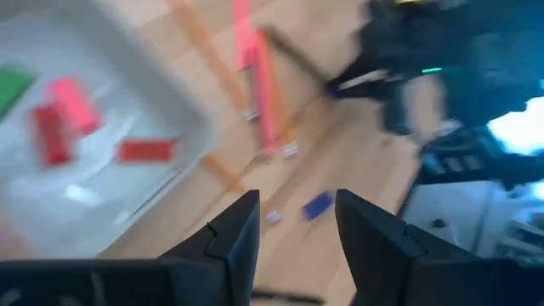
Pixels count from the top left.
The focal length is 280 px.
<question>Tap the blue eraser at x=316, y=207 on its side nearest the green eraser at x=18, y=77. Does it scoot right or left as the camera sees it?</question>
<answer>right</answer>
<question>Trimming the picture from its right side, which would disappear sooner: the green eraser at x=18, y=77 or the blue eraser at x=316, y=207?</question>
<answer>the blue eraser</answer>
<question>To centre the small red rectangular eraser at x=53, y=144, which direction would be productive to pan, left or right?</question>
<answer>left</answer>
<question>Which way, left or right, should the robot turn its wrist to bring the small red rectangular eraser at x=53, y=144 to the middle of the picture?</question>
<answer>left</answer>
